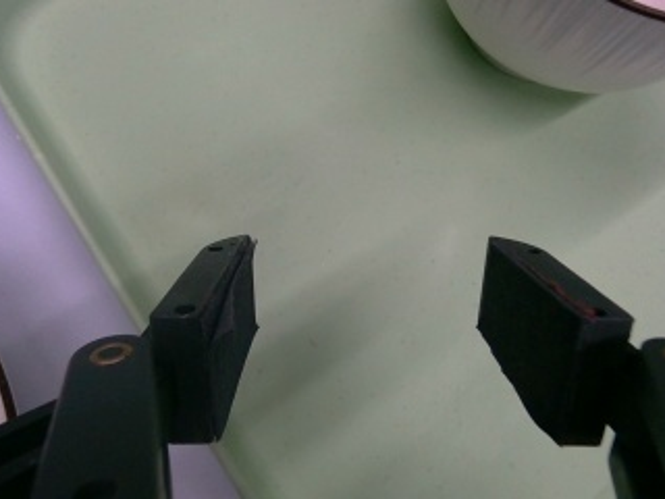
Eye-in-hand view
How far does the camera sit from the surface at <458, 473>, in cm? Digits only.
21
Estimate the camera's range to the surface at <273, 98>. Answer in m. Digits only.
0.22
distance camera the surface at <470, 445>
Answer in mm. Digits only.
210
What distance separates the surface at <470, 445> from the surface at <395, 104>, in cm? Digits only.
17
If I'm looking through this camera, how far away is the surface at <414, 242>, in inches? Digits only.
9
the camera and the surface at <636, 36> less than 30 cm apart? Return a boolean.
true
